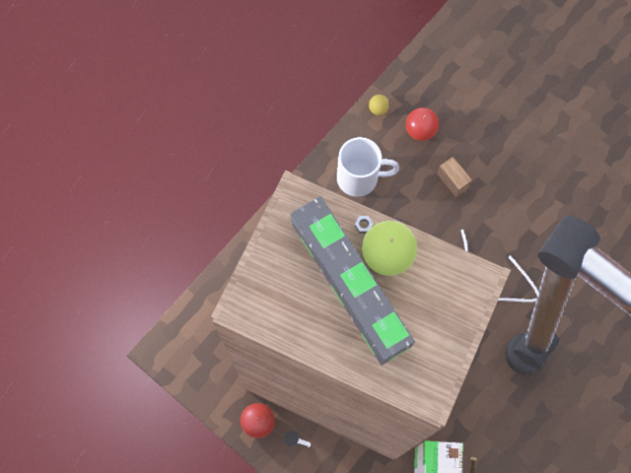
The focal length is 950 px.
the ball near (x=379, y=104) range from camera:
1.8 metres
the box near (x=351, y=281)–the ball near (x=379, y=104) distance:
0.8 metres
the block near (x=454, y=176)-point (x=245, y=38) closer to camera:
The block near (x=454, y=176)
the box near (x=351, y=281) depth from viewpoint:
1.1 metres
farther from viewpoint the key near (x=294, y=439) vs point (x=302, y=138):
Point (x=302, y=138)
